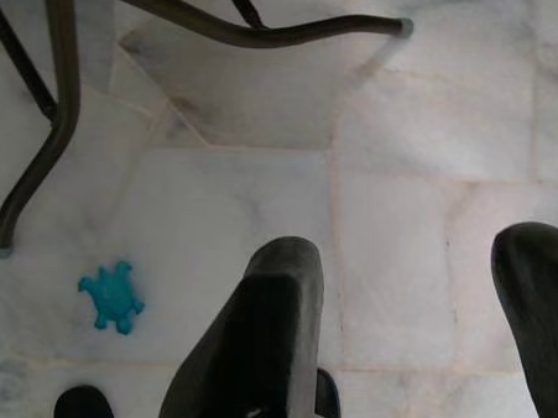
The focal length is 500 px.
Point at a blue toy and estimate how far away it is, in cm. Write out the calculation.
Position in the image: (111, 292)
Edges: (100, 269), (129, 331)
Size in the image = sqrt((129 - 100)**2 + (331 - 269)**2) = 68 px
Physical size ~ 9.1 cm
Depth = focal length * physical size / size in the image = 500 * 9.1 / 68 = 66.9 cm
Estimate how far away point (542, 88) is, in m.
0.70
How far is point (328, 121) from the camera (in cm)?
68.9
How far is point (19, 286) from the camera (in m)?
0.65
